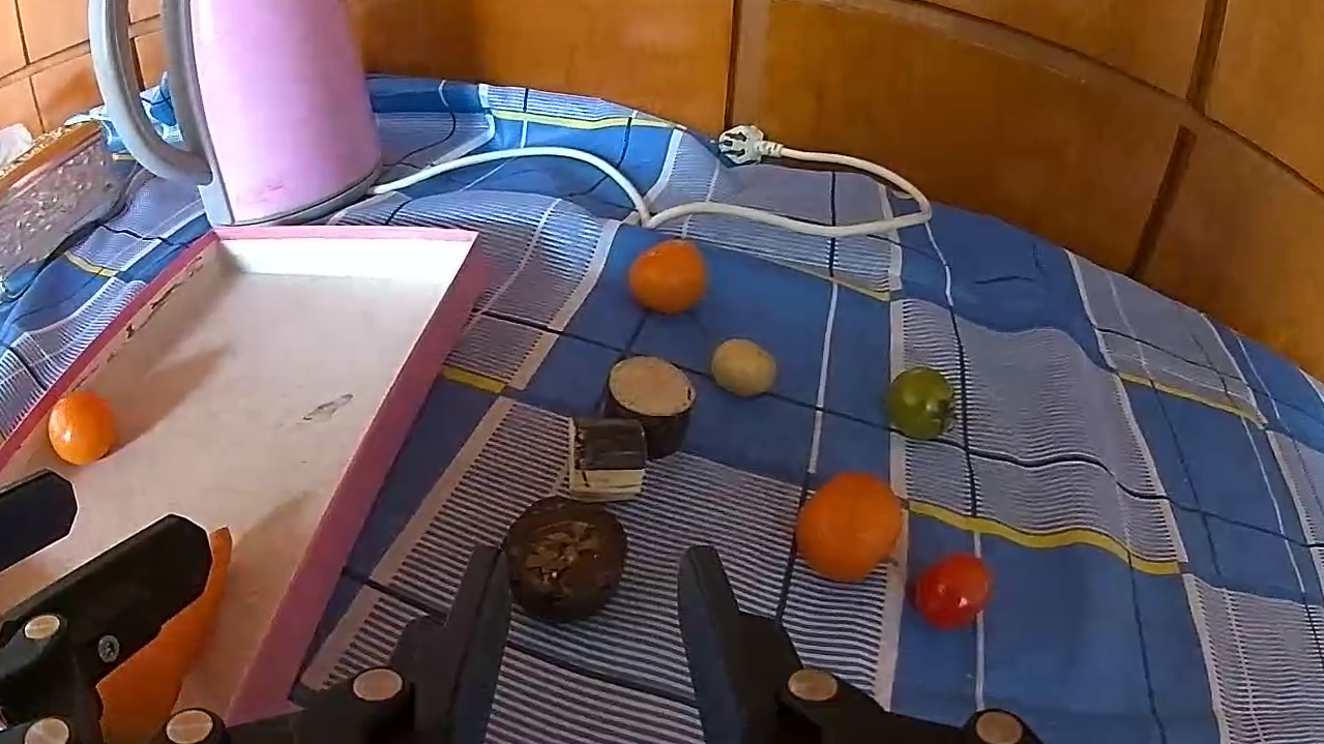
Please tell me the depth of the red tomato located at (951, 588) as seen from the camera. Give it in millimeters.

Somewhere near 187 millimeters.

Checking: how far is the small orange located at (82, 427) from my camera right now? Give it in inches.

I'd say 8.6 inches.

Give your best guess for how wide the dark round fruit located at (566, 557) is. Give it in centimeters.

Just about 3.8 centimeters.

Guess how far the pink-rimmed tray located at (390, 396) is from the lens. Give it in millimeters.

That's 227 millimeters.

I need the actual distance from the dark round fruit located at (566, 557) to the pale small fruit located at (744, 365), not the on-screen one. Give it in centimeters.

I get 13.0 centimeters.

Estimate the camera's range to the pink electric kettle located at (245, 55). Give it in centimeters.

31.5 centimeters from the camera.

